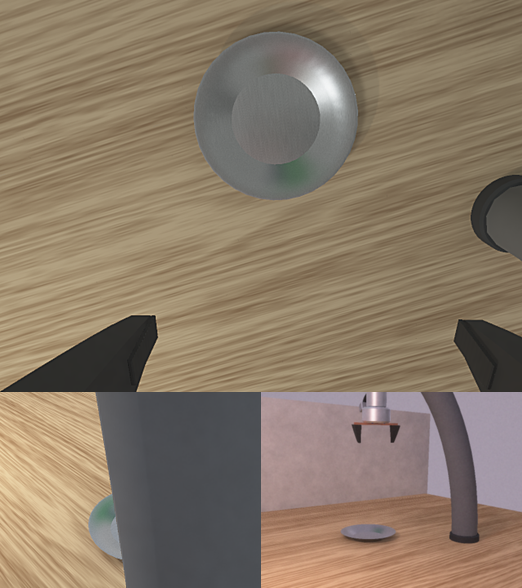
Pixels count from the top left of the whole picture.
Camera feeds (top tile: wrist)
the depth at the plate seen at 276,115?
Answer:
36.3 centimetres
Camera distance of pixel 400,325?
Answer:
43.3 centimetres
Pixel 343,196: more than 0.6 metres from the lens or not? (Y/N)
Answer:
N
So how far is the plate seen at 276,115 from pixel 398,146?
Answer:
14.0 centimetres
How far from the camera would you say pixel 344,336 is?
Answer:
43.9 centimetres
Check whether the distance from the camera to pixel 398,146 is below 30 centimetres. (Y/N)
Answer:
N
